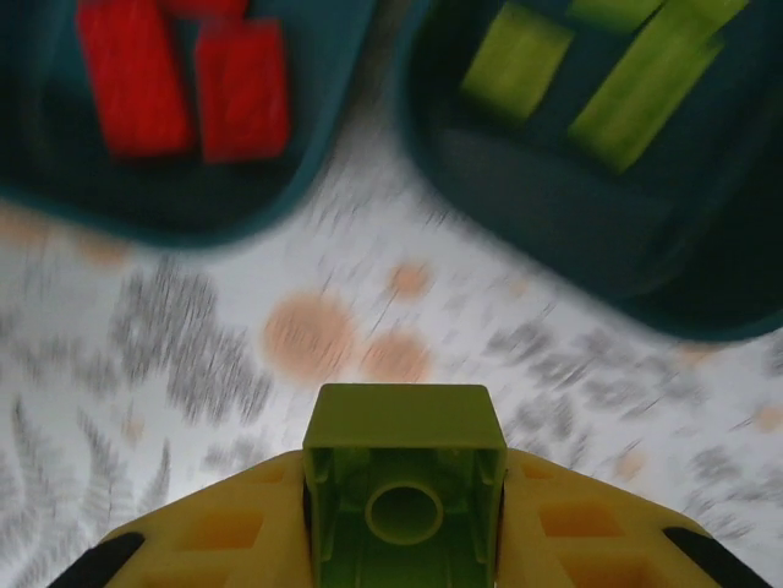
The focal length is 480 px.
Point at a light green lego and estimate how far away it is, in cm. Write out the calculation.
Position in the image: (406, 459)
Edges: (307, 486), (502, 486)
Apparent span = 502 - 307 = 195 px
Real span ≈ 3.1 cm
Depth = focal length · real span / apparent span = 480 · 3.1 / 195 = 7.6 cm
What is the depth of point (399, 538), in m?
0.080
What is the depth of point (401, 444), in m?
0.076
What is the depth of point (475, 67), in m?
0.202
